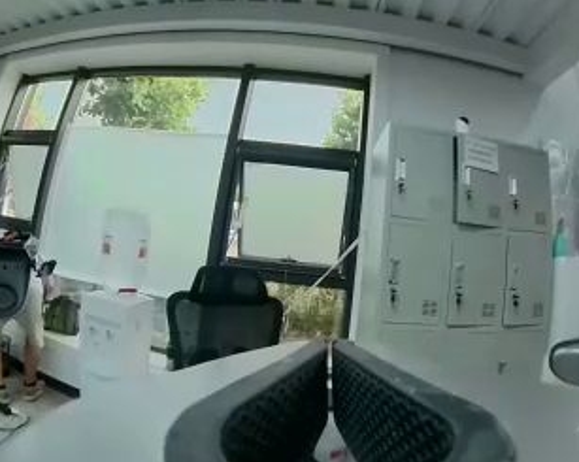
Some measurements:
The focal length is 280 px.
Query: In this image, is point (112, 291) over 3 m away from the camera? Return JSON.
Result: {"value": false}
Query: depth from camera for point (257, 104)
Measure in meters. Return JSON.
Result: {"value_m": 2.00}
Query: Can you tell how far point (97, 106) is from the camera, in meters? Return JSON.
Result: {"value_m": 2.13}
